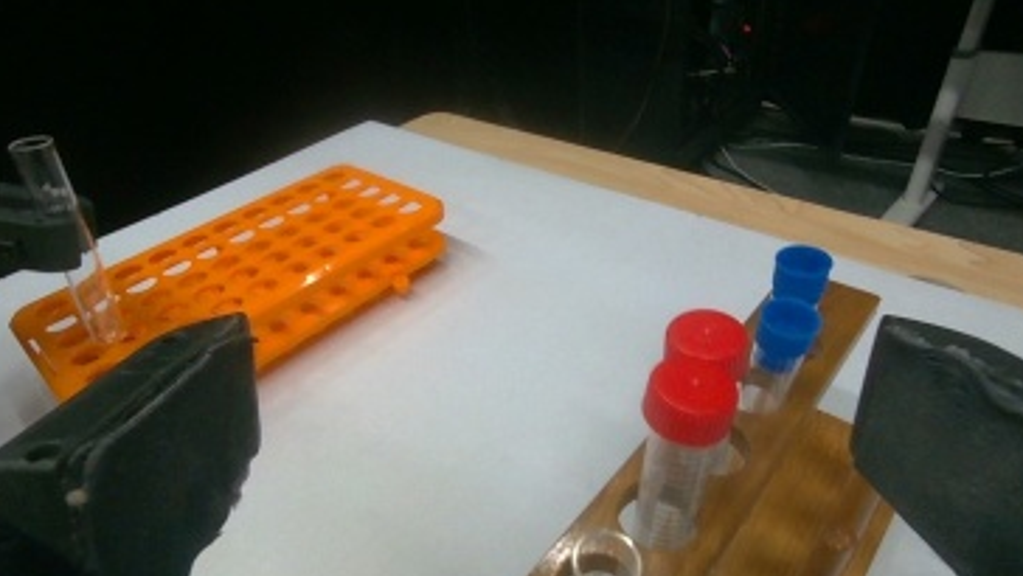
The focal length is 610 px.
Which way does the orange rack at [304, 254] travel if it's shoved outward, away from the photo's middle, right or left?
left
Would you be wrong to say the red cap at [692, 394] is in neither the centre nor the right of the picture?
yes
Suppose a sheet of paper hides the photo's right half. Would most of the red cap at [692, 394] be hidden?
yes
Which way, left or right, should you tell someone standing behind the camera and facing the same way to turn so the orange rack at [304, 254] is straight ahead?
left
